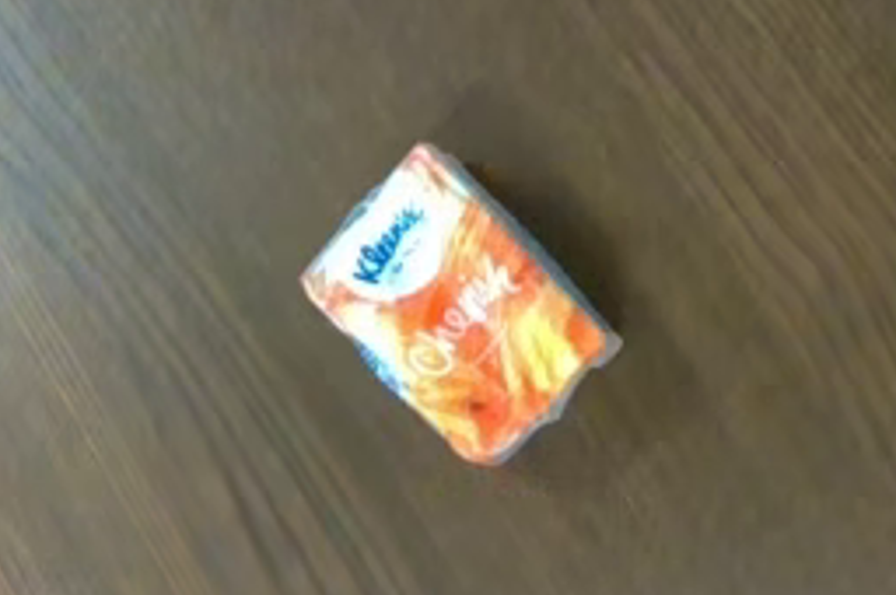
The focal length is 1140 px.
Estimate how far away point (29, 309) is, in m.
0.342
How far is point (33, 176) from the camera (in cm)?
34.3
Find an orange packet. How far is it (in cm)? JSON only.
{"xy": [460, 309], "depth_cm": 30.1}
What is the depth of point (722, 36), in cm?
32.2
